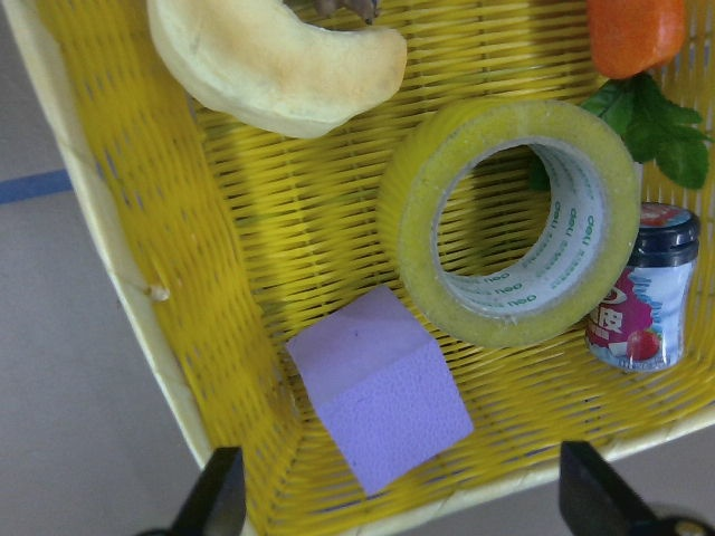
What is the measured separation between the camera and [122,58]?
0.616 feet

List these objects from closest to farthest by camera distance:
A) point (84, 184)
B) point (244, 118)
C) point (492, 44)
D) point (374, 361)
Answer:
point (84, 184) → point (244, 118) → point (374, 361) → point (492, 44)

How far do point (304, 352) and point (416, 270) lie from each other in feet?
0.225

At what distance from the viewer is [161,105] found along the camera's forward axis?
0.206m

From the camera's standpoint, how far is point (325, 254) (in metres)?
0.261

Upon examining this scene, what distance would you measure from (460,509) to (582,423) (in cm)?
7.9

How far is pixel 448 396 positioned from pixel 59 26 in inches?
7.95

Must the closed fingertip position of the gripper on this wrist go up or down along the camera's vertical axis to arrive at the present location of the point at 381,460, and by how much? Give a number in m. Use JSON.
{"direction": "down", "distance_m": 0.027}

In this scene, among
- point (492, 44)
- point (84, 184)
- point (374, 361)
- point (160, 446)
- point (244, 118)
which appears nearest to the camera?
point (84, 184)

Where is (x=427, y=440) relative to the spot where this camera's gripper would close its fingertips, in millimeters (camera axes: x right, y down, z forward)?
(19, 19, 73)

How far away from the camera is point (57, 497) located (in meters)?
0.298

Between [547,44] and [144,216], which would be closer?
[144,216]

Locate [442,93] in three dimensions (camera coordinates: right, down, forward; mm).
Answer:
(40, -85, 249)

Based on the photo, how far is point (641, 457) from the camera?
36.9cm

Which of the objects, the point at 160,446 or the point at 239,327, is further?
the point at 160,446

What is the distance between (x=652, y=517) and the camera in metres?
0.112

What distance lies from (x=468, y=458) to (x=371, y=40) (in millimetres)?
203

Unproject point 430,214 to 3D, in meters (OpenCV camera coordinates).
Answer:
(0.030, -0.023, 0.215)

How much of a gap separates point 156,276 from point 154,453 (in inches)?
6.02

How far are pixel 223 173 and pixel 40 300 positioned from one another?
0.371 feet

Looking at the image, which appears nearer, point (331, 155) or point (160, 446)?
point (331, 155)

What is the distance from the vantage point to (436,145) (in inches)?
8.13

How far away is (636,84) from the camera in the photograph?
248 millimetres

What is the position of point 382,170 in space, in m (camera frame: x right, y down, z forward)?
(0.012, -0.050, 0.258)

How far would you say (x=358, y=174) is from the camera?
254 mm

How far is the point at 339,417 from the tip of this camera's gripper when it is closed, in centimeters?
6.1

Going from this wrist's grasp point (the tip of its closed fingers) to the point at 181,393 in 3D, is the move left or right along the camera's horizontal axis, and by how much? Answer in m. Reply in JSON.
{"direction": "left", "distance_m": 0.082}
